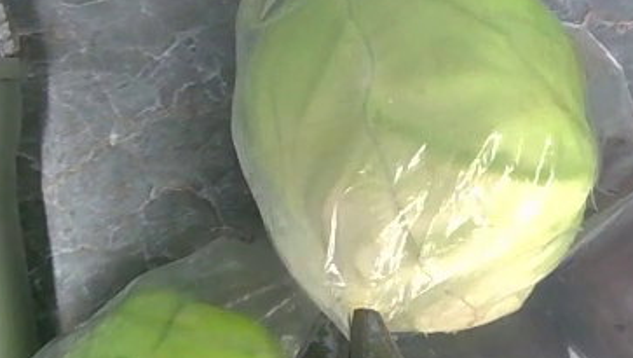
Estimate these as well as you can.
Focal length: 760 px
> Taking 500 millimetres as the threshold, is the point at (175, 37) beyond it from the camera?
No
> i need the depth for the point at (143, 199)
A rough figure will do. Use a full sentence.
Seen from the camera, the point at (143, 199) lies at a depth of 238 millimetres.
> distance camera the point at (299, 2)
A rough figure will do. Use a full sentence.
The point at (299, 2) appears at a camera distance of 147 millimetres.
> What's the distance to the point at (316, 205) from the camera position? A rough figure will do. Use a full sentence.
Along the camera's viewing axis, the point at (316, 205) is 135 millimetres out.
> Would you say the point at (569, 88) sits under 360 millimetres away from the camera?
Yes
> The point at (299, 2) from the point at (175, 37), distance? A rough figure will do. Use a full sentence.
distance from the point at (299, 2) to the point at (175, 37) is roughly 99 millimetres
